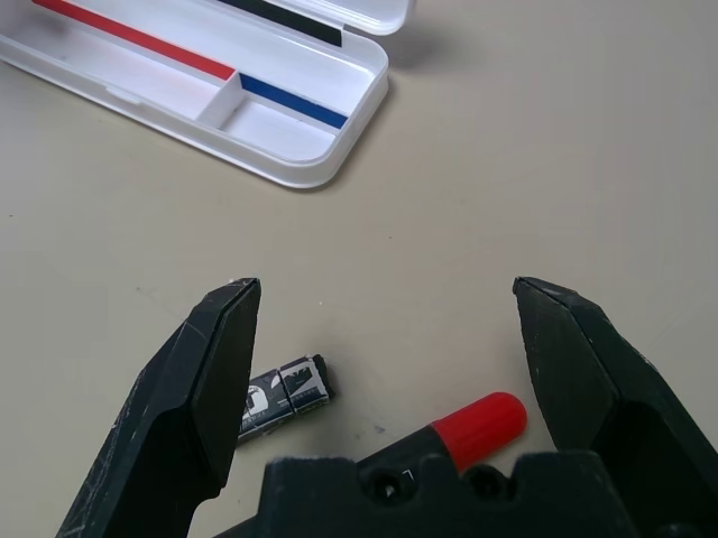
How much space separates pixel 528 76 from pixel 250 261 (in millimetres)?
178

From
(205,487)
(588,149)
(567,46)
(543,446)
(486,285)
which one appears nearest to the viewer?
(205,487)

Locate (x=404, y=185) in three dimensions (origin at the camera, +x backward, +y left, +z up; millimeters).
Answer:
(-202, -24, 37)

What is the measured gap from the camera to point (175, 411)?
7.3 cm

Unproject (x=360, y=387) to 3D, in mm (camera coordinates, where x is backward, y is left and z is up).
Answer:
(-162, -3, -44)

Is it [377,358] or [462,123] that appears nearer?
[377,358]

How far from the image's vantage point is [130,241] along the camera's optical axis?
185 millimetres

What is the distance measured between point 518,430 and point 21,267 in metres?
0.201

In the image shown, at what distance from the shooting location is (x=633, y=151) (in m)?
0.215

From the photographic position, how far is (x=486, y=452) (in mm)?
144

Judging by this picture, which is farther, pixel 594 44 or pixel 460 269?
pixel 594 44

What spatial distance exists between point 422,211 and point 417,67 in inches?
3.62

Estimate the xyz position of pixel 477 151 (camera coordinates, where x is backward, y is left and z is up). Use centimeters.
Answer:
(-21.2, -6.0, 5.5)

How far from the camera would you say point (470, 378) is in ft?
0.538

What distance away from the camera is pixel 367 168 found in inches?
8.11

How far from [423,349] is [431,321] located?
0.039 feet

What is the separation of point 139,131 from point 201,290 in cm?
9.2

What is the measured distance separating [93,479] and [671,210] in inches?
9.30

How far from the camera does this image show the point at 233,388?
97mm

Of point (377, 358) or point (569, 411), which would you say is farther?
point (377, 358)

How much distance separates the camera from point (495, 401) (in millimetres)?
152

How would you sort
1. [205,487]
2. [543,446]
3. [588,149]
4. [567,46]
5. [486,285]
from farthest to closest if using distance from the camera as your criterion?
[567,46] > [588,149] > [486,285] > [543,446] > [205,487]

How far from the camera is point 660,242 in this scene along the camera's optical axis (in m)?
0.192
